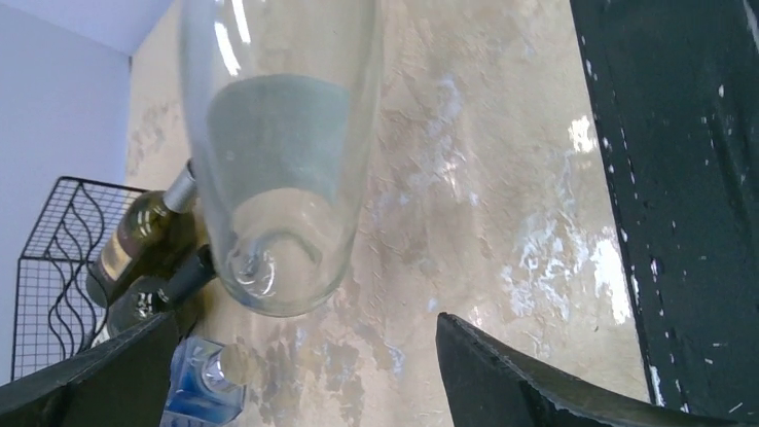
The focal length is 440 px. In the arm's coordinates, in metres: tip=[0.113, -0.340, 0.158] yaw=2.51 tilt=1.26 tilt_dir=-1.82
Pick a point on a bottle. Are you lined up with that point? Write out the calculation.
Bottle: pixel (212, 367)
Spot straight below the gripper: (511, 336)
Offset right in the picture ≈ -0.205 m
Offset up in the picture ≈ -0.019 m
Picture right, in the arm's axes = (cos(yaw), sin(yaw)) = (cos(2.51), sin(2.51)) = (-0.807, 0.590)
Picture up, in the arm's axes = (-sin(yaw), cos(yaw)) = (-0.590, -0.807)
Move = offset right × picture right + offset up × picture up = -0.205 × (-0.807, 0.590) + (-0.019) × (-0.590, -0.807) = (0.177, -0.106) m
Target = tip + move = (0.113, -0.340) + (0.177, -0.106) = (0.290, -0.446) m
Length of the move = √(0.177² + (-0.106)²) = 0.206 m
Lined up (within 0.02 m)? 0.206 ≥ 0.02, so no
